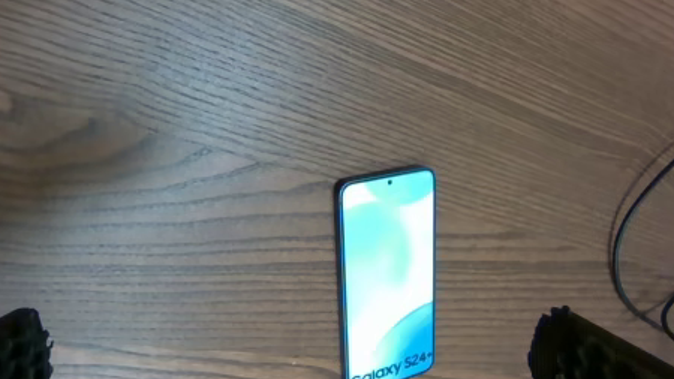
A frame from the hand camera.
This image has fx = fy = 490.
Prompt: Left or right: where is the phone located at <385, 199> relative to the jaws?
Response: Right.

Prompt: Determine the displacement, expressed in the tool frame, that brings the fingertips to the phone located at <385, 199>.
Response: Right: 2.7 inches, down: 3.5 inches and forward: 8.1 inches.

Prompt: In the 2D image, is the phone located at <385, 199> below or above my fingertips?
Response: Above.

